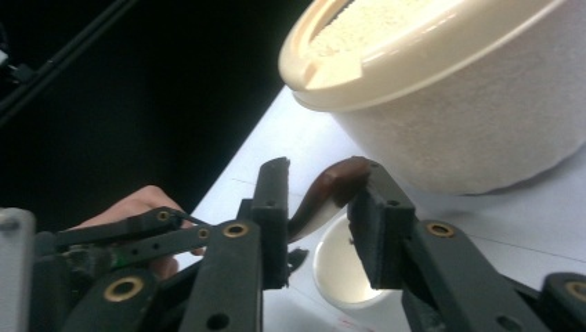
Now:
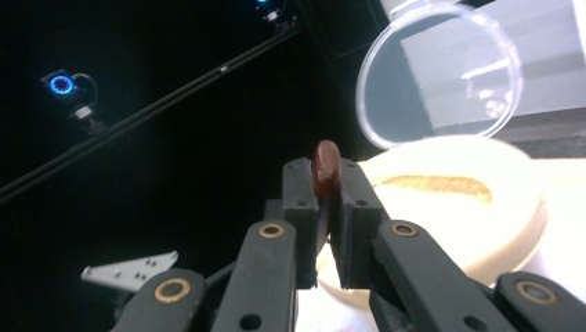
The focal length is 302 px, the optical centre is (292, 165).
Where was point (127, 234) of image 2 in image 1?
[104, 186]
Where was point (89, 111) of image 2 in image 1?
[4, 55]
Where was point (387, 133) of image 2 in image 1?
out of view
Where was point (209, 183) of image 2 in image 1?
[176, 115]
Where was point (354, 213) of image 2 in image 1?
on the gripper
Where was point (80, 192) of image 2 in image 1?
[32, 152]
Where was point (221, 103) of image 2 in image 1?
[163, 19]
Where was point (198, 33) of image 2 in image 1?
out of view
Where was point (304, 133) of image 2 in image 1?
[267, 41]
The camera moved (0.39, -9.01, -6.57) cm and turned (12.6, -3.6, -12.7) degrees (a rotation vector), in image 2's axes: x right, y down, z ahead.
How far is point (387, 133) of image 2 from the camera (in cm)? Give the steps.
Same point in image 1: out of view, so can't triangulate
Depth ≈ 33.4 cm
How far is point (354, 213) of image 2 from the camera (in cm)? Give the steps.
Same point in image 1: it moves with the camera, so can't triangulate
Depth ≈ 7.7 cm
